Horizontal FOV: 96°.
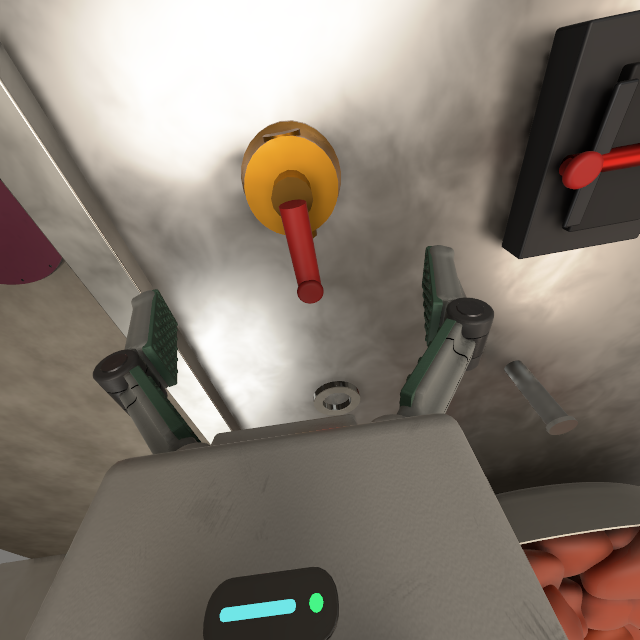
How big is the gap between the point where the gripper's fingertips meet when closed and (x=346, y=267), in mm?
148

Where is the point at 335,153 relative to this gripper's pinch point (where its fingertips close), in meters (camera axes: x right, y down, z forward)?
(0.026, -0.110, 0.065)

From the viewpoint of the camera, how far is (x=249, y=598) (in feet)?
0.136

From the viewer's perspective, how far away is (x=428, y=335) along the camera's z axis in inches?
4.80

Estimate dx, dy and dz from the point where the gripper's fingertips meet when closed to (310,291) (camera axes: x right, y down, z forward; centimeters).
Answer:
(0.7, -0.3, 5.6)

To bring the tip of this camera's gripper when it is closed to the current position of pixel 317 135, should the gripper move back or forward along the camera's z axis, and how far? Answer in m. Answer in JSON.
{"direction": "forward", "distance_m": 0.052}

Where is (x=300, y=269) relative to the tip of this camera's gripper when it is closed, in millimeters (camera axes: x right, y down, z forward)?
(0, -18, 48)

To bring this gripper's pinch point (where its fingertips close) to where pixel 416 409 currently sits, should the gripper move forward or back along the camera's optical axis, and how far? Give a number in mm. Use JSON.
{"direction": "back", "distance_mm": 74}

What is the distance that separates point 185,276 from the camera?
28.7 cm

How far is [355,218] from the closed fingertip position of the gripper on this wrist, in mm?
139

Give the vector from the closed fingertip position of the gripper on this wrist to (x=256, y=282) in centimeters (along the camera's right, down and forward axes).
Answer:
(-5.2, -2.1, 14.1)

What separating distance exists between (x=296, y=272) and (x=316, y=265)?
15 mm

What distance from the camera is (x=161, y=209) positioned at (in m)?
0.246

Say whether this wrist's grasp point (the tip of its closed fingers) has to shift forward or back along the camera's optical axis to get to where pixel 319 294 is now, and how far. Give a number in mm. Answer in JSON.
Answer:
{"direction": "forward", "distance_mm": 58}

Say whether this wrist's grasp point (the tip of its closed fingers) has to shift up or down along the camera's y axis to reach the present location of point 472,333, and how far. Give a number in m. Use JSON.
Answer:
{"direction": "down", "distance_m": 0.023}

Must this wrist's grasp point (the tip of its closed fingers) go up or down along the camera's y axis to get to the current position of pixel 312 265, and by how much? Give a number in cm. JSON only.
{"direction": "up", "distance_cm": 2.1}

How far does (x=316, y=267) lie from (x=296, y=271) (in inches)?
0.58

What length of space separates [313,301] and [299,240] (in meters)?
0.048

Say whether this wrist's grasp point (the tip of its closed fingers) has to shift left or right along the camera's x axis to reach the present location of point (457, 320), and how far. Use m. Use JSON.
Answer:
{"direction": "right", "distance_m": 0.062}

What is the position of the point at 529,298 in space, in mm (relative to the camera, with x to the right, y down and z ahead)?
(247, -25, 340)
